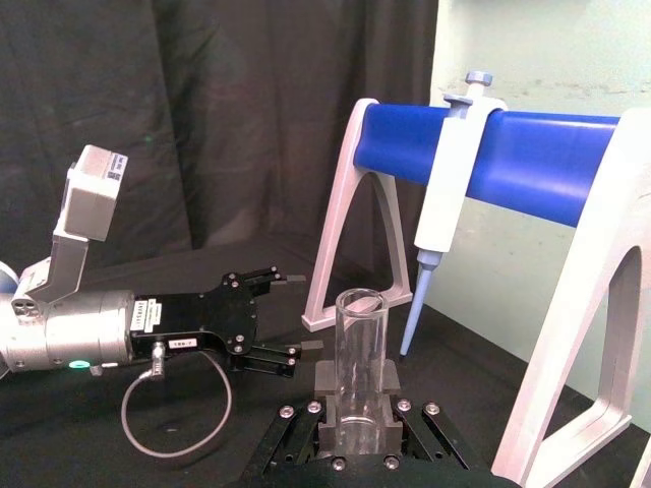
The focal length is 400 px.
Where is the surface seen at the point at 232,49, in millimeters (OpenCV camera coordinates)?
(-154, -328, 666)

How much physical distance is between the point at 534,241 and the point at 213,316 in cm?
62.0

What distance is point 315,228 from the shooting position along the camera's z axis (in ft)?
2.810

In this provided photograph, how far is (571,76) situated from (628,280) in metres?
0.462

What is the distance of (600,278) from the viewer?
23.5 cm

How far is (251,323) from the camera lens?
32.8cm

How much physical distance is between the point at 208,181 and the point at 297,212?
0.195m

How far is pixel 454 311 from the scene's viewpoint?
93.2cm

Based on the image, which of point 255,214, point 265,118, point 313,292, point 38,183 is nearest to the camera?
point 313,292

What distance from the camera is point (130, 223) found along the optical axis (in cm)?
68.3

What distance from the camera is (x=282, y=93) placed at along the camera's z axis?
28.64 inches

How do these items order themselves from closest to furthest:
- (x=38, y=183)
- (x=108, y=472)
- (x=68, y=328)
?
1. (x=68, y=328)
2. (x=108, y=472)
3. (x=38, y=183)

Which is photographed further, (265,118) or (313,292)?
(265,118)

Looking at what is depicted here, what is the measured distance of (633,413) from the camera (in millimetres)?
637

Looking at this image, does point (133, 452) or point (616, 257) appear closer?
point (616, 257)

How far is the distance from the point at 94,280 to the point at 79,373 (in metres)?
0.259

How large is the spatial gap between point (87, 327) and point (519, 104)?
710mm

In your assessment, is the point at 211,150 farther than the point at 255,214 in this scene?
No

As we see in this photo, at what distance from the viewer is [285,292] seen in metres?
0.596

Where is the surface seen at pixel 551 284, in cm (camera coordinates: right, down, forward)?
(40.8, 7.1, 71.4)

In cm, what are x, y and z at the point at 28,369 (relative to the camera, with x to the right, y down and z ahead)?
(-21.4, 9.0, 28.7)

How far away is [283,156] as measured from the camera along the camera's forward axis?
0.775 m

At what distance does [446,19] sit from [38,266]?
78.6 centimetres
